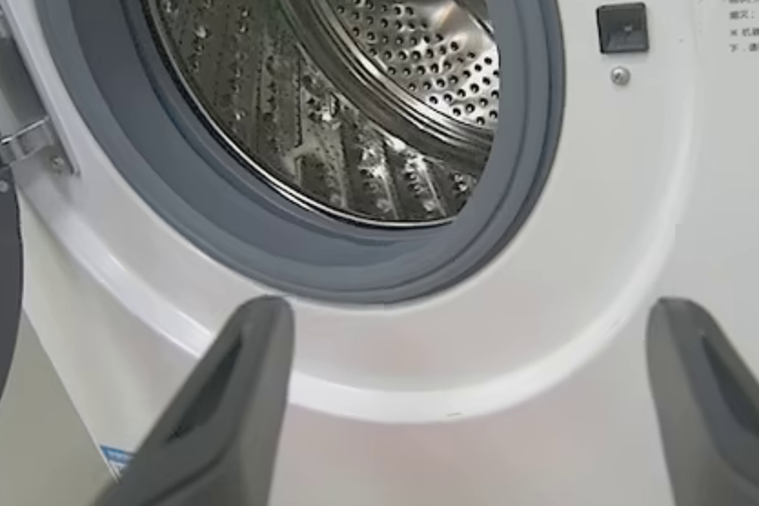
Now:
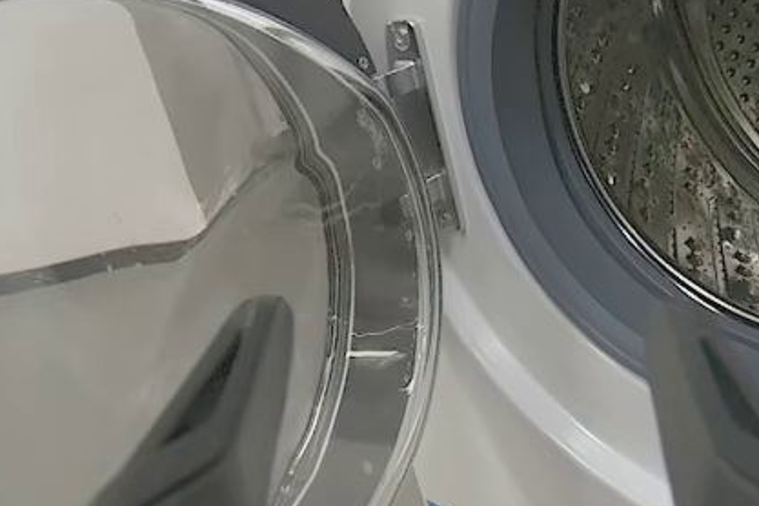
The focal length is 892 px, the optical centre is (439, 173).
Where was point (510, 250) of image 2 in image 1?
[125, 186]
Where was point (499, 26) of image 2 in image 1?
out of view
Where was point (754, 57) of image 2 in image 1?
out of view
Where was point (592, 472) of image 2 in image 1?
hidden
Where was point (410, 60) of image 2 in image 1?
out of view
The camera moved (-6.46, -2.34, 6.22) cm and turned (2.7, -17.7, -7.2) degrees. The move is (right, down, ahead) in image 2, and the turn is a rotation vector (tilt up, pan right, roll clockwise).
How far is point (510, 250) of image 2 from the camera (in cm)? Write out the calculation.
Match in image 1: (125, 186)
Lens distortion: small
Corrected for the turn = (125, 186) rotated by (-2.7, 17.7, 7.2) degrees = (410, 206)
Shift in x = 410 - 510 = -100 px
Pixels from centre = 410 - 439 = -29 px
Depth = (focal length * move right - pixels from centre * move ahead) / shift = (892 * (-6.46) - (-29) * 6.22) / (-100) = (-5762.32 - (-180.38)) / (-100) = -5581.94 / (-100) = 55.8 cm
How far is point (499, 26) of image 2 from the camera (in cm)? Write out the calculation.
Match in image 1: out of view, so can't triangulate
Estimated depth ≈ 49.2 cm
